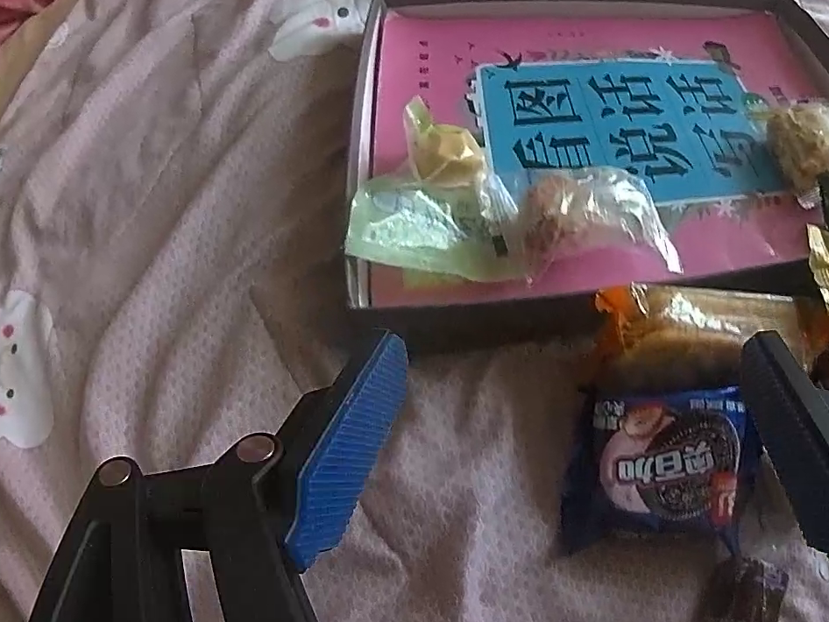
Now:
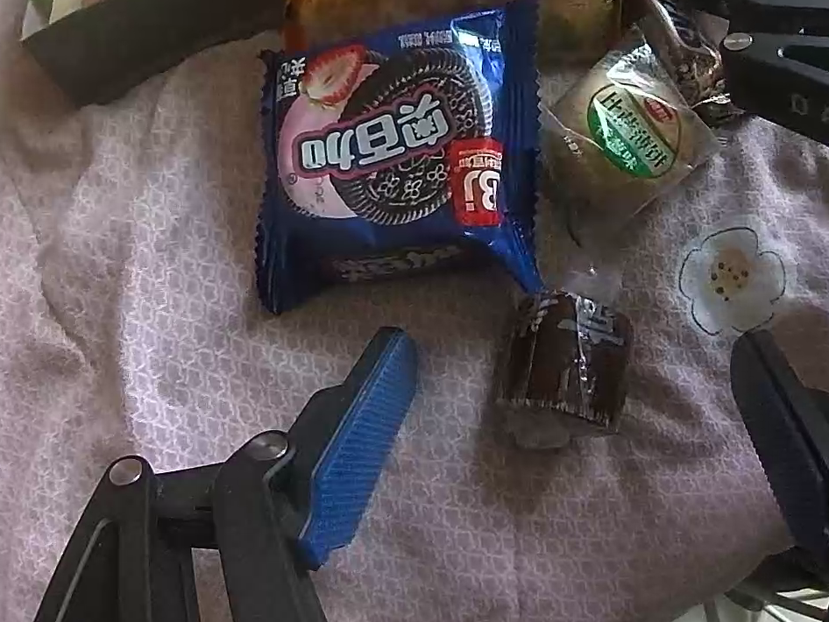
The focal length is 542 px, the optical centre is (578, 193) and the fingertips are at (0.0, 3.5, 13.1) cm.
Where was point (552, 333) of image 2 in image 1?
[749, 584]
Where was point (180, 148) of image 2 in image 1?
[504, 435]
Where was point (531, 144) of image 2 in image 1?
[752, 471]
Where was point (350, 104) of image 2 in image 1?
[654, 441]
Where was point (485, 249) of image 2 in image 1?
[720, 535]
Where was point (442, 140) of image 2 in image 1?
[709, 471]
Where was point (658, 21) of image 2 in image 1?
out of view
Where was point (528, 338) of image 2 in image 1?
[733, 585]
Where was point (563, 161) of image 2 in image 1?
[767, 481]
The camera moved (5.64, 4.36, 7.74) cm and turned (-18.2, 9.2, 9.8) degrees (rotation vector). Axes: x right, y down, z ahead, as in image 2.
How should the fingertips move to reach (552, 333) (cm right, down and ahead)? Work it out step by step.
Match in image 1: (749, 584)
Lens distortion: too large to triangulate
Depth by eye ≈ 11.2 cm
Right of the camera = (x − centre x) × depth / focal length = (552 − 578) × 11.2 / 542 = -0.5 cm
Down from the camera = (y − centre y) × depth / focal length = (333 − 193) × 11.2 / 542 = 2.9 cm
From the fingertips = (right, down, depth) − fingertips = (-0.5, 2.9, 11.2) − (0.0, 3.5, 13.1) = (-0.5, -0.6, -1.9) cm
Would closing now pinch that exact spot? yes
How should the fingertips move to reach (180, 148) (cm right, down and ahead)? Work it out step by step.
Match in image 1: (504, 435)
Lens distortion: too large to triangulate
Depth by eye ≈ 11.3 cm
Right of the camera ≈ -10.4 cm
Down from the camera ≈ -1.2 cm
From the fingertips = (right, down, depth) − fingertips = (-10.4, -1.2, 11.3) − (0.0, 3.5, 13.1) = (-10.4, -4.7, -1.8) cm
Would closing now pinch that exact spot? no
